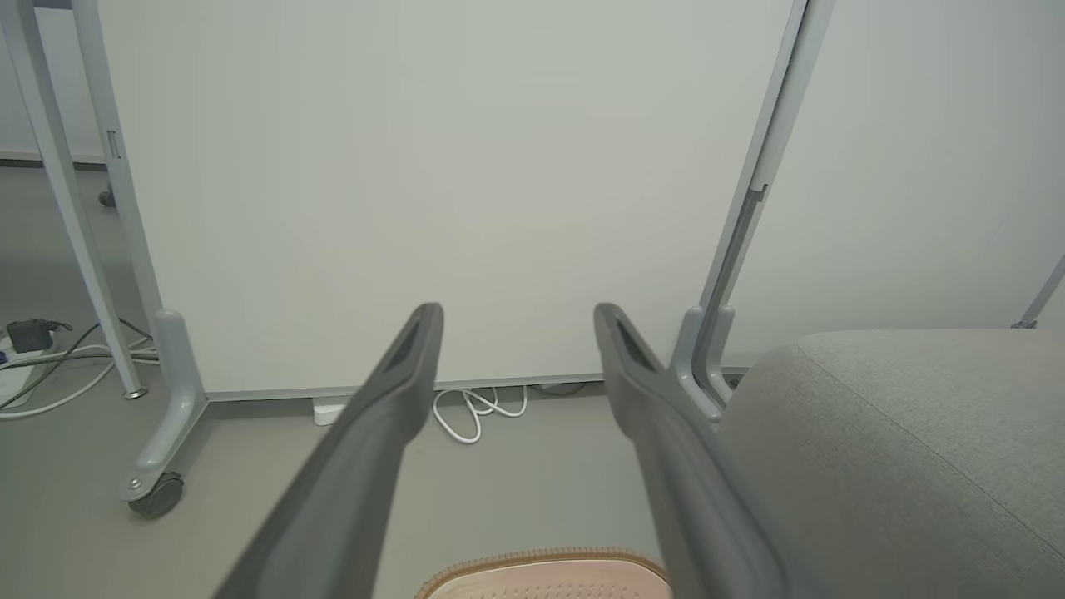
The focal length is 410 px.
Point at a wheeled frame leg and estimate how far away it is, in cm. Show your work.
Pixel: (153, 485)
Edge pixels: (149, 517), (186, 331)
Apparent span = √((186 − 149)² + (517 − 331)²) = 190 px
Physical span ≈ 27.5 cm
Depth = focal length × physical span / apparent span = 410 × 27.5 / 190 = 59.3 cm
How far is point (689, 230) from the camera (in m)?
0.77
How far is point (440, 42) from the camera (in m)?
0.55
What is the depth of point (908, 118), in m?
0.76
